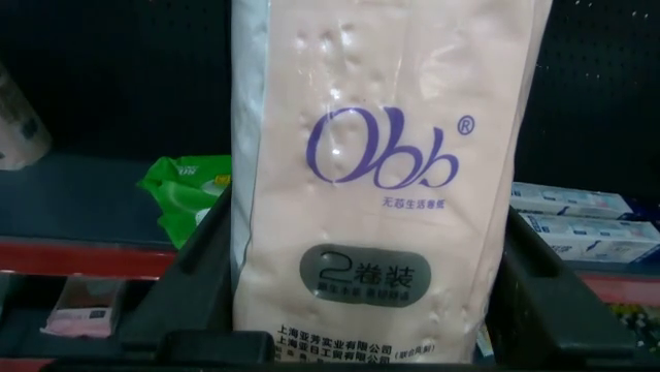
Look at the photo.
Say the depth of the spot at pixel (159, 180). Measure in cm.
33.9
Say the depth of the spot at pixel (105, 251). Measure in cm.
39.9
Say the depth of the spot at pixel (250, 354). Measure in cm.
6.4
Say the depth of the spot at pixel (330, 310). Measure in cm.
7.9
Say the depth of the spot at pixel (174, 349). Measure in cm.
6.4
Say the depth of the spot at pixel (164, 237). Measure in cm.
41.4
